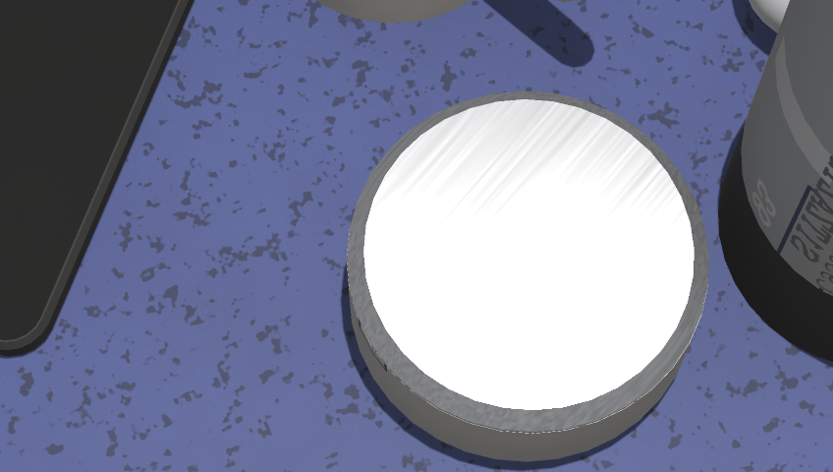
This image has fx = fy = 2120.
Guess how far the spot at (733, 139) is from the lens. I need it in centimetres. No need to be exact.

Approximately 54 centimeters

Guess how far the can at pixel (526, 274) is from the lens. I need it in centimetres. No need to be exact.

Approximately 49 centimeters

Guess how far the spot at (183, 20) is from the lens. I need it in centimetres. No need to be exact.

Approximately 55 centimeters

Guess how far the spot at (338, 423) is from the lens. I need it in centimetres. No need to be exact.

Approximately 51 centimeters

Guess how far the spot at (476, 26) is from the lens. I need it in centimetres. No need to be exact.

Approximately 55 centimeters

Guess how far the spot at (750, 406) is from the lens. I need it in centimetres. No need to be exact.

Approximately 52 centimeters

